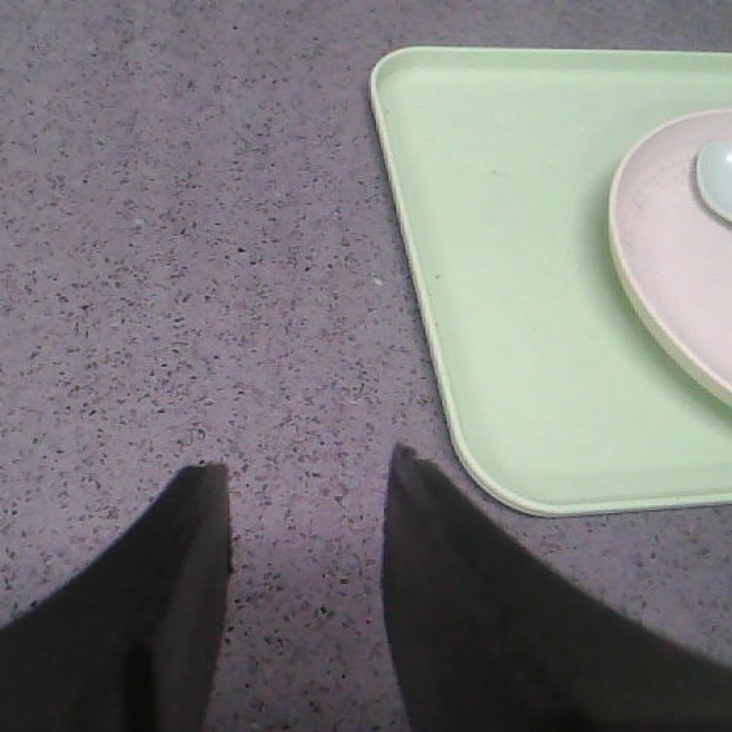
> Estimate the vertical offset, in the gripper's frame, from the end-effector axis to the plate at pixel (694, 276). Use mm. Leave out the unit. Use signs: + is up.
-26
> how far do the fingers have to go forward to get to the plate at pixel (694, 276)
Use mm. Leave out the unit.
245
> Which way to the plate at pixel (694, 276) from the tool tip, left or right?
right
